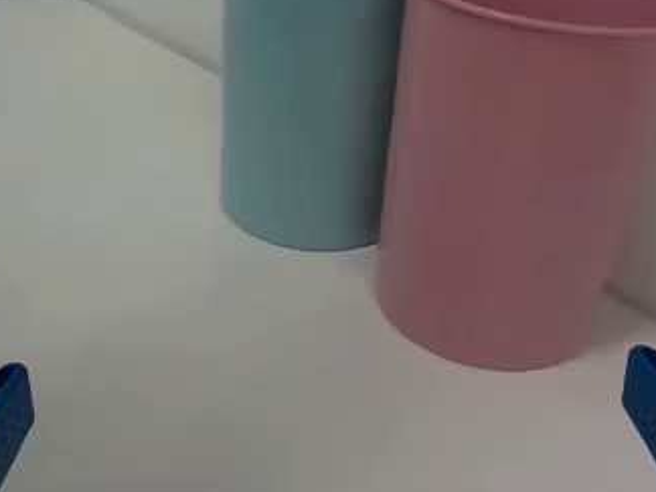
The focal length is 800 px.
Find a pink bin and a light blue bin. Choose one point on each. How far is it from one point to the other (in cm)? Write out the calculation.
Pink bin: pixel (523, 128), depth ≈ 41.4 cm
Light blue bin: pixel (310, 19), depth ≈ 50.6 cm
Gap in the image plane ≈ 13.3 cm
Depth gap = 50.6 - 41.4 = 9.2 cm
Total distance = √(gap in the image plane² + depth gap²) = √(13.3² + 9.2²) = 16.2 cm
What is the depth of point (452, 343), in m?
0.487
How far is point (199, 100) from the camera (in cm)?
81.2
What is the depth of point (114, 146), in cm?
70.8
